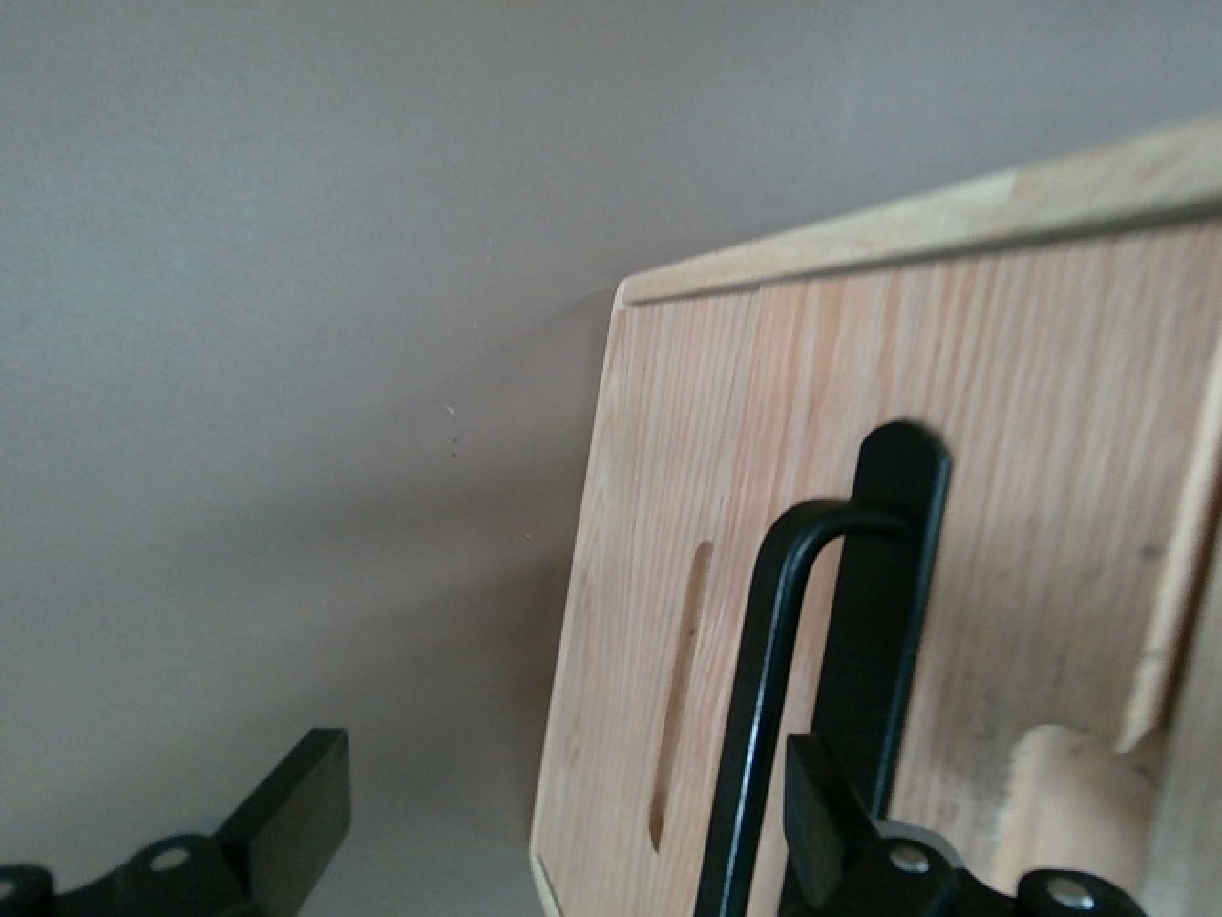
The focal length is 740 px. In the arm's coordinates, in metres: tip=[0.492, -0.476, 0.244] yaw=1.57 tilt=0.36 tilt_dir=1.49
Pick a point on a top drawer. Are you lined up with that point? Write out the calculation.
Top drawer: pixel (917, 631)
Spot straight below the gripper: (432, 494)
Error right in the picture ≈ 0.070 m
Error up in the picture ≈ 0.018 m, ignoring height (the point only appears below the landing spot because of the viewpoint)
Picture right, in the arm's axes = (cos(yaw), sin(yaw)) = (cos(1.57), sin(1.57)) = (0.001, 1.000)
Picture up, in the arm's axes = (-sin(yaw), cos(yaw)) = (-1.000, 0.001)
Move = error right × picture right + error up × picture up = 0.070 × (0.001, 1.000) + 0.018 × (-1.000, 0.001) = (-0.018, 0.070) m
New position = tip + move = (0.492, -0.476) + (-0.018, 0.070) = (0.474, -0.406) m
Length of the move = √((-0.018)² + 0.070²) = 0.072 m
Lined up (within 0.02 m)? 0.072 ≥ 0.02, so no
